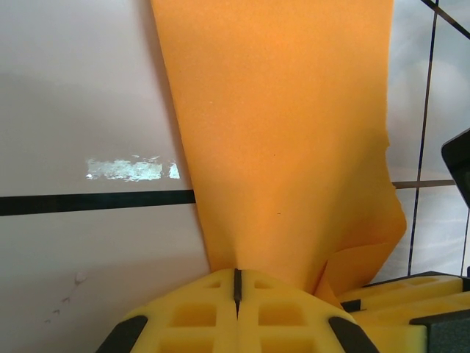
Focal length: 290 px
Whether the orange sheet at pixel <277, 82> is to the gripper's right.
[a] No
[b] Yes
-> b
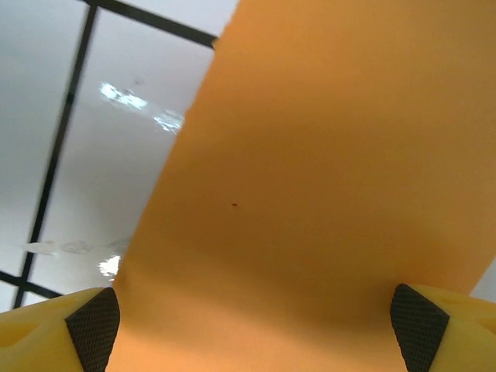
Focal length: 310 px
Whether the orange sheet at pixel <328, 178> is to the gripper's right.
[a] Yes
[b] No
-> a
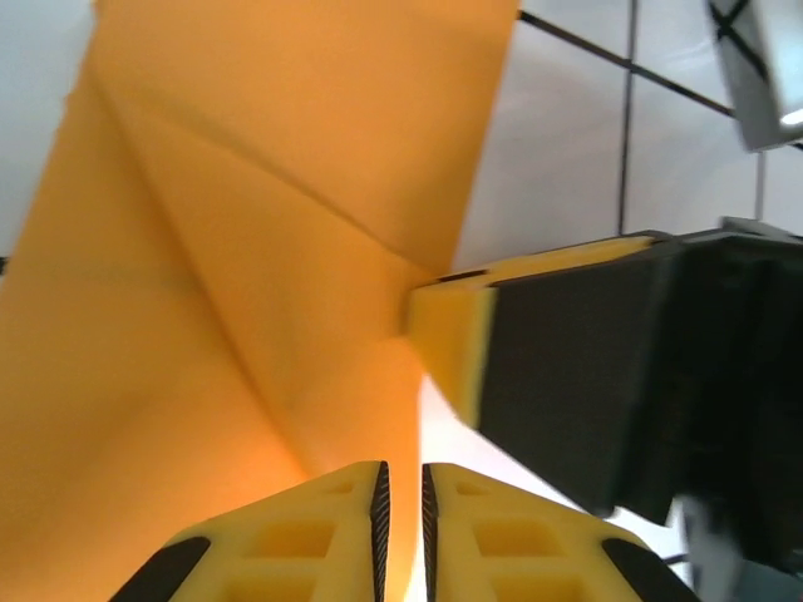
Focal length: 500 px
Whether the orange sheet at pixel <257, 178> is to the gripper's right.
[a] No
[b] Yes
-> a
